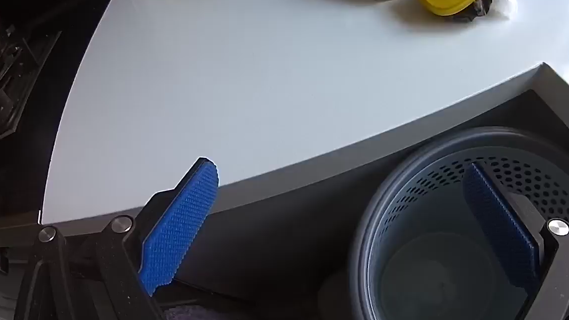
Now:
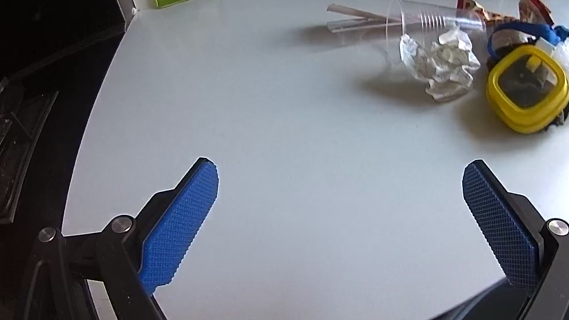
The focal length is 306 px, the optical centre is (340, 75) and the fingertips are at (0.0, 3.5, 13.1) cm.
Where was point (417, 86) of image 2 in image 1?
out of view
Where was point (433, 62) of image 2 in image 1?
out of view
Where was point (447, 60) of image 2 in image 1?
out of view
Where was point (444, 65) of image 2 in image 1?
out of view
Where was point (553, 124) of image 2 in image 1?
[475, 14]
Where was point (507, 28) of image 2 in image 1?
out of view
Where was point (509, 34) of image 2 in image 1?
out of view
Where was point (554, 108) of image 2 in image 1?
out of view
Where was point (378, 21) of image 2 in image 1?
out of view
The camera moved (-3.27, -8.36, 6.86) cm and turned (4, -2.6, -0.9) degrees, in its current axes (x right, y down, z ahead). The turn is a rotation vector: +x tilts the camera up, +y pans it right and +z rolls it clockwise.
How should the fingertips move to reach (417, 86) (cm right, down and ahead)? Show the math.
Match in image 1: out of view, so can't triangulate
Depth ~ 28.8 cm
Right of the camera ~ 7.4 cm
Down from the camera ~ 1.1 cm
From the fingertips = (right, down, depth) - fingertips = (7.4, 1.1, 28.8) - (0.0, 3.5, 13.1) = (7.4, -2.4, 15.7) cm
If I closed now, would that point be between the fingertips? no
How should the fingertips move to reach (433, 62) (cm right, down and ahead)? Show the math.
Match in image 1: out of view, so can't triangulate
Depth ~ 25.0 cm
Right of the camera ~ 7.8 cm
Down from the camera ~ -1.1 cm
From the fingertips = (right, down, depth) - fingertips = (7.8, -1.1, 25.0) - (0.0, 3.5, 13.1) = (7.8, -4.6, 11.9) cm
If I closed now, would that point be between the fingertips? no
